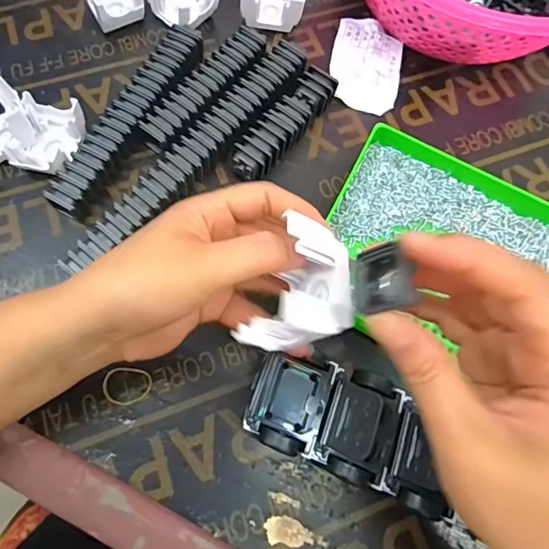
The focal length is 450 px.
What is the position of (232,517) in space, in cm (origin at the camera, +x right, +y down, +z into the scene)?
(-2.9, 15.1, 30.1)

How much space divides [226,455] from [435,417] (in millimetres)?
170

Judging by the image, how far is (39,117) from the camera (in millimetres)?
327

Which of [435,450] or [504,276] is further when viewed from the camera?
[435,450]

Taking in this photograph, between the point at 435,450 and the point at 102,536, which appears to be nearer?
the point at 435,450

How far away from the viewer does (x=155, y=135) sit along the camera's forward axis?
33.4cm

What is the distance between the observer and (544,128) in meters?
0.409

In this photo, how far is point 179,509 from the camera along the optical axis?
0.299 m

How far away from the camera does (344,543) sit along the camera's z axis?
308mm

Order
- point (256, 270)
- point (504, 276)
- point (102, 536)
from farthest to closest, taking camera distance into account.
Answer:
point (102, 536) → point (256, 270) → point (504, 276)

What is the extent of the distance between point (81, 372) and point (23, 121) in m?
0.217

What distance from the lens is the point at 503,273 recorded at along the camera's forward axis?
0.164 meters

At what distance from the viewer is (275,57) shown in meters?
0.363

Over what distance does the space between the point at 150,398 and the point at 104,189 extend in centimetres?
16.2

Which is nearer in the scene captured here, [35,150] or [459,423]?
[459,423]

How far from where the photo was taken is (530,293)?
0.162 meters

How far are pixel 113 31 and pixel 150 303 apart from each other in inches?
12.12

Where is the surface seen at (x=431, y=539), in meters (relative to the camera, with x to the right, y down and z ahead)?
(0.094, 0.162, 0.313)

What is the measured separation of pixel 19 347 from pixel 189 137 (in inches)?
7.93

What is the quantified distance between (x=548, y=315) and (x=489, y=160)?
0.900 feet

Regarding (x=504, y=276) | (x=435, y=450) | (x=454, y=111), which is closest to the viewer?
(x=504, y=276)

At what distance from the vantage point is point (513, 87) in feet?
1.378

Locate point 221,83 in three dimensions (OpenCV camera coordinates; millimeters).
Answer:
(-45, -159, 350)
